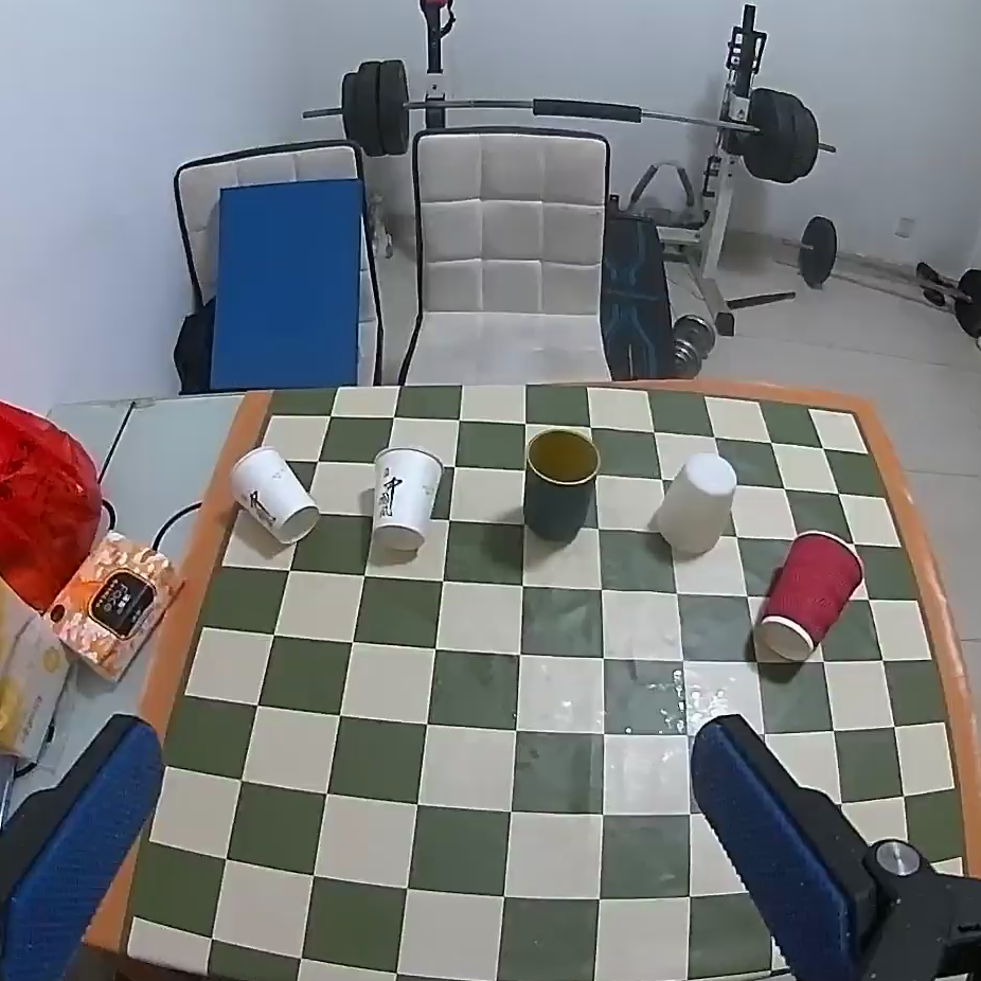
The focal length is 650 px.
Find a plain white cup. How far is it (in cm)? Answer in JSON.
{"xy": [262, 482], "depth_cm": 66.1}
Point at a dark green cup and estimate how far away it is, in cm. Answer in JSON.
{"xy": [563, 463], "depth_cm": 63.3}
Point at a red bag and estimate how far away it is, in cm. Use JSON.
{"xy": [15, 482], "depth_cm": 59.0}
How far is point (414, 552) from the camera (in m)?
0.676
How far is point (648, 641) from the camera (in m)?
0.599
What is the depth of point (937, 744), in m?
0.493
